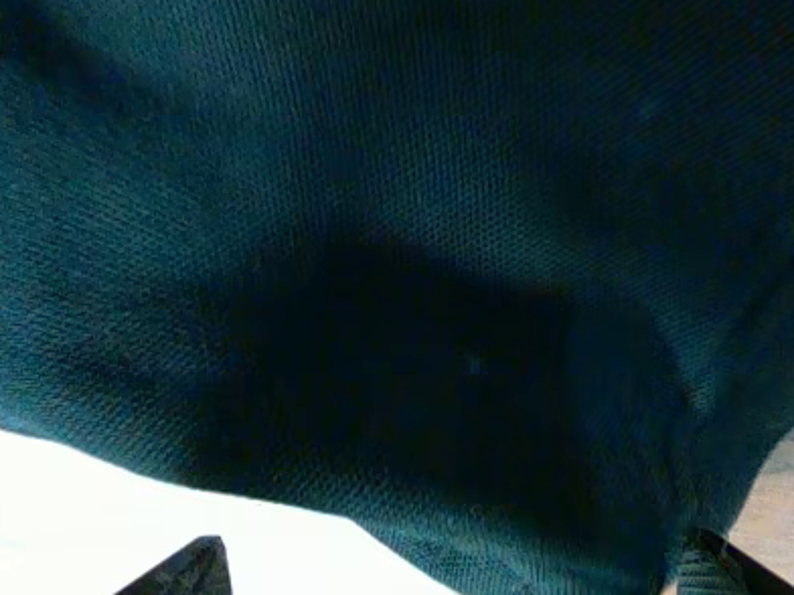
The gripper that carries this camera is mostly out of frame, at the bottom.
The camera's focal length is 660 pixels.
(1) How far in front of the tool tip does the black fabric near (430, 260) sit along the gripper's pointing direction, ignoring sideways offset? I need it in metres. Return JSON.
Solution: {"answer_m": 0.018}
